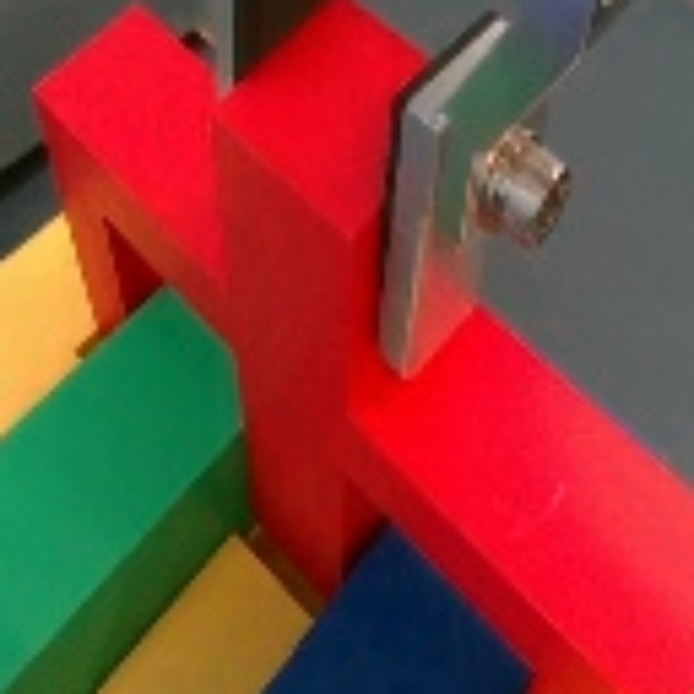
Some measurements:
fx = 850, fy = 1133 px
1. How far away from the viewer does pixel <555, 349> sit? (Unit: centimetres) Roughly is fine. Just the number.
32
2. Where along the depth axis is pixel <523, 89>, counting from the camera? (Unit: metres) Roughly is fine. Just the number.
0.11
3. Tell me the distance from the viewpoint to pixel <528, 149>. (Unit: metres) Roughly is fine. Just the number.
0.12
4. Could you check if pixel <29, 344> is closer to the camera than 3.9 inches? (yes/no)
No.
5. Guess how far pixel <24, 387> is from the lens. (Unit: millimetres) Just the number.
222
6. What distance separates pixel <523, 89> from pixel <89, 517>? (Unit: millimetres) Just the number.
111
